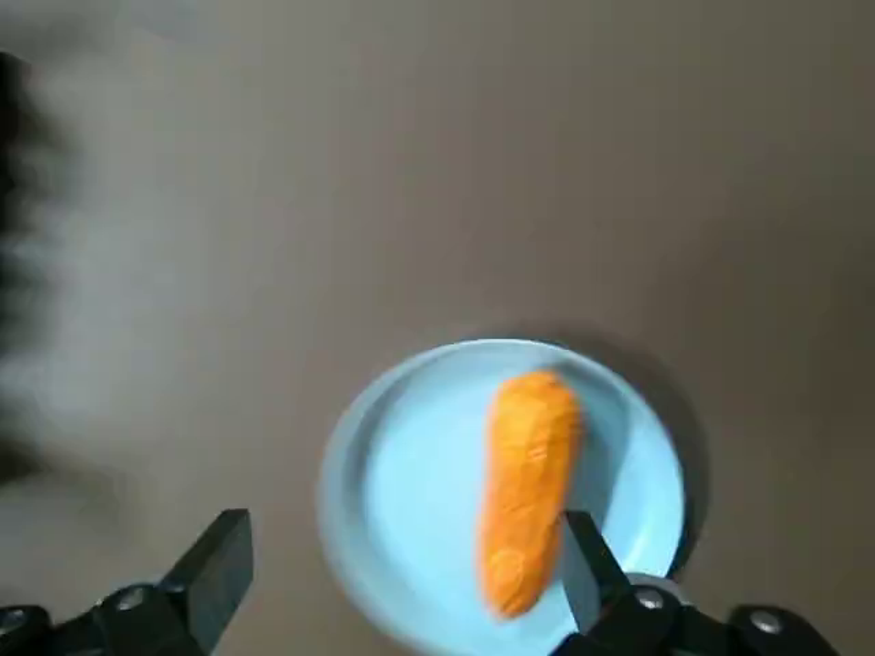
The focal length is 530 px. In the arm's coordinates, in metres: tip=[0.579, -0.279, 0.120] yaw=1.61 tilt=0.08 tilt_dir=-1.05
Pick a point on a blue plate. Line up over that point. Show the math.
Blue plate: pixel (402, 468)
Spot straight below the gripper: (440, 397)
Offset right in the picture ≈ -0.022 m
Offset up in the picture ≈ -0.041 m
Picture right, in the arm's axes = (cos(yaw), sin(yaw)) = (cos(1.61), sin(1.61)) = (-0.039, 0.999)
Picture up, in the arm's axes = (-sin(yaw), cos(yaw)) = (-0.999, -0.039)
Move = offset right * picture right + offset up * picture up = -0.022 * (-0.039, 0.999) + (-0.041) * (-0.999, -0.039) = (0.042, -0.020) m
Target = tip + move = (0.579, -0.279) + (0.042, -0.020) = (0.621, -0.299) m
Length of the move = sqrt(0.042^2 + (-0.020)^2) = 0.047 m
Lined up to begin with (within 0.02 m)? 0.047 >= 0.02, so no
